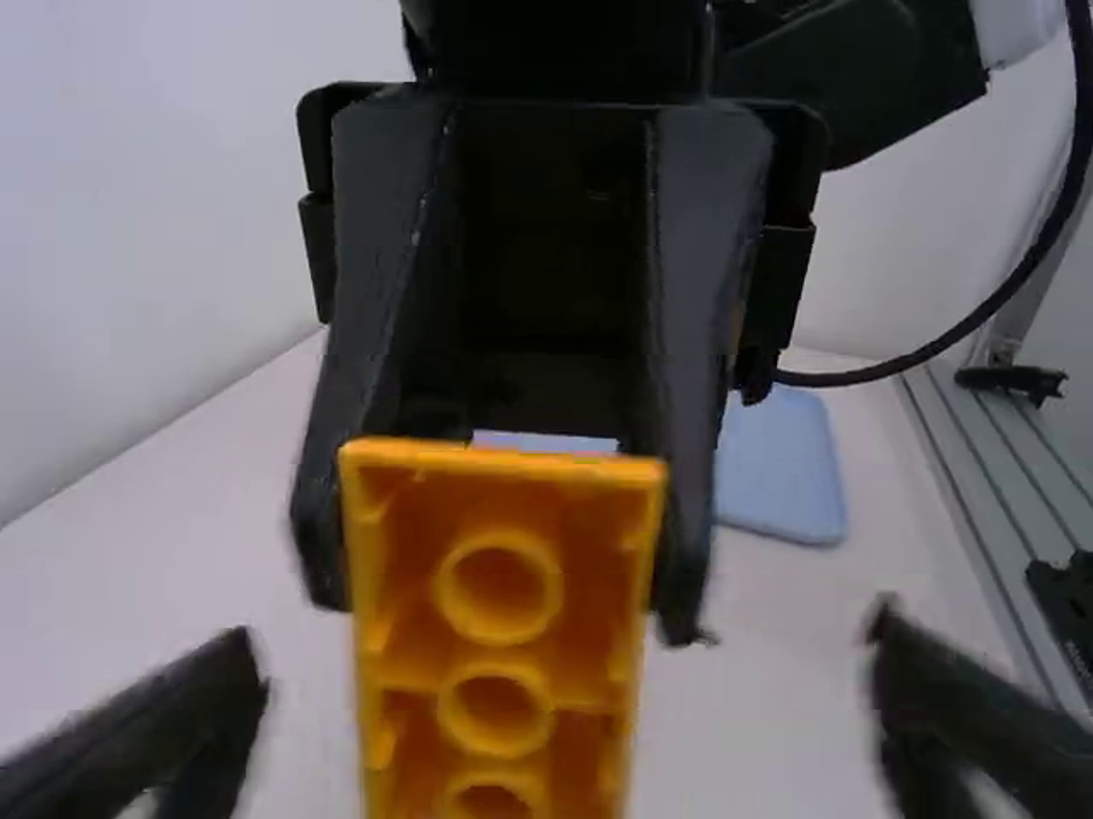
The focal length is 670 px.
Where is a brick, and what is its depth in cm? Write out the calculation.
Position in the image: (496, 642)
Opposite edges: (354, 628), (644, 628)
Size in the image = 644 - 354 = 290 px
Real size ≈ 3.0 cm
Depth = focal length · real size / size in the image = 670 · 3.0 / 290 = 6.9 cm
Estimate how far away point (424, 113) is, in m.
0.108
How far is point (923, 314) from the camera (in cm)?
81.6
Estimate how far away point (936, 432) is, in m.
0.685
